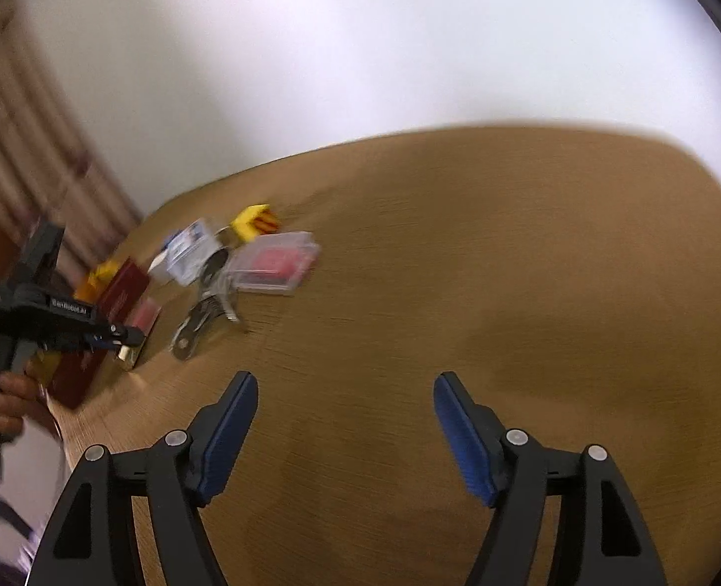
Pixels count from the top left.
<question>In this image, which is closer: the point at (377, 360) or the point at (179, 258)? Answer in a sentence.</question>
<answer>The closer one is the point at (377, 360).</answer>
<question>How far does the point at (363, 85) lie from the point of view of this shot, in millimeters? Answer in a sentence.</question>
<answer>It's 393 millimeters away.</answer>
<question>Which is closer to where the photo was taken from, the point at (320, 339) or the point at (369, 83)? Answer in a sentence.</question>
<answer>The point at (320, 339) is nearer.</answer>
